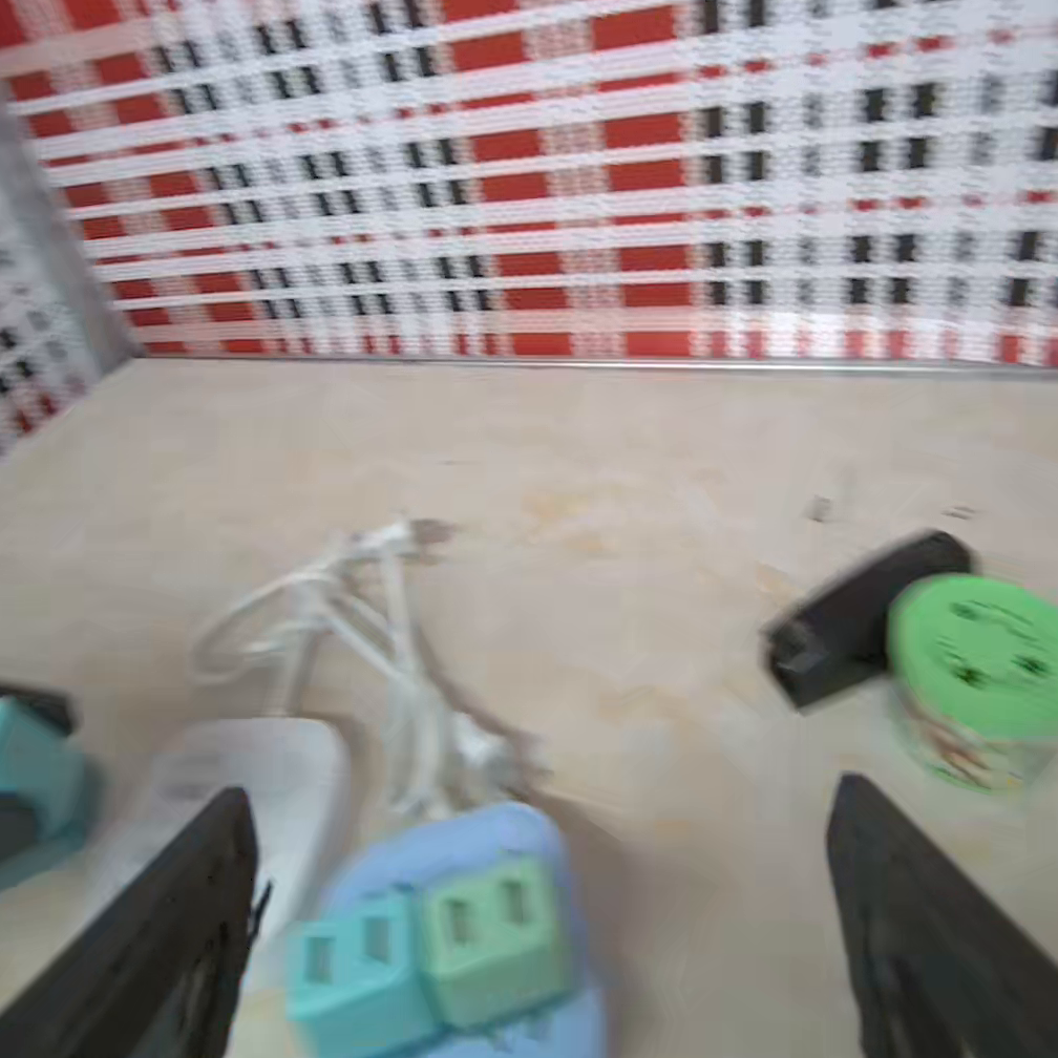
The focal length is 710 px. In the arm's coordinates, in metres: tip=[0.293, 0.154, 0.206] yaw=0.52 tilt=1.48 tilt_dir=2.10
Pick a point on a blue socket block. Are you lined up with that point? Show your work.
Blue socket block: at (363, 1012)
Where the gripper would land if lowered straight down: below the image
Offset right in the image: about -0.074 m
Offset up in the image: about 0.038 m
Image right, in the arm's axes = (cos(yaw), sin(yaw)) = (cos(0.52), sin(0.52)) = (0.868, 0.497)
Image up, in the arm's axes = (-sin(yaw), cos(yaw)) = (-0.497, 0.868)
Move = offset right * image right + offset up * image up = -0.074 * (0.868, 0.497) + 0.038 * (-0.497, 0.868) = (-0.083, -0.004) m
Goal = tip + move = (0.293, 0.154) + (-0.083, -0.004) = (0.210, 0.150) m
Length of the move = sqrt((-0.083)^2 + (-0.004)^2) = 0.083 m
Lined up (within 0.02 m)? 0.083 >= 0.02, so no
